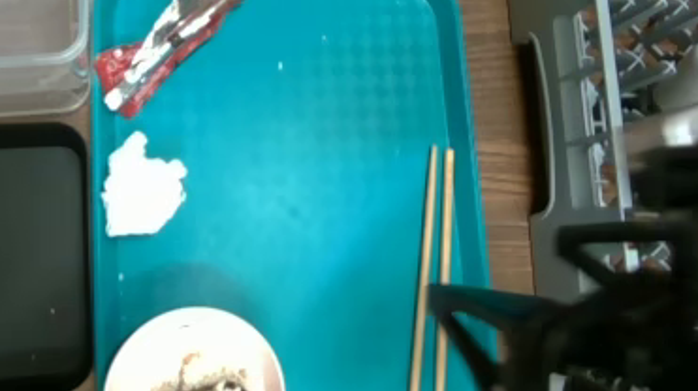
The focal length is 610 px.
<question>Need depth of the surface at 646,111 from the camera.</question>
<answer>Its depth is about 54.3 cm.</answer>
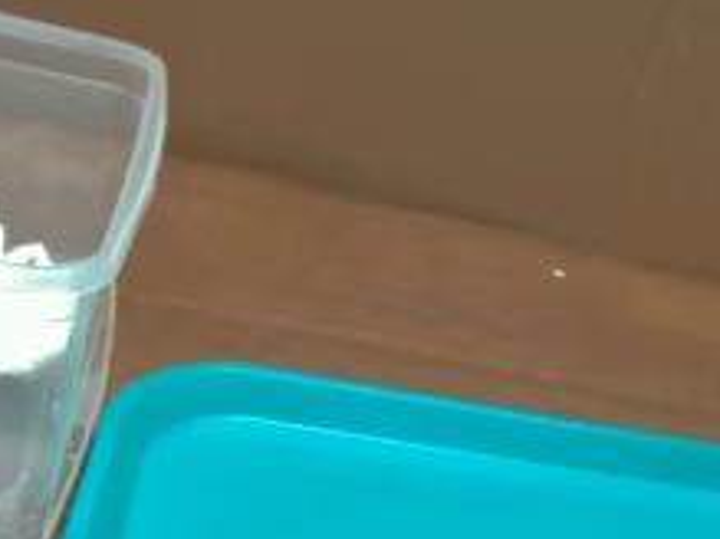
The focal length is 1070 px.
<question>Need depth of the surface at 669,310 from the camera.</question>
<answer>Its depth is about 58.5 cm.</answer>
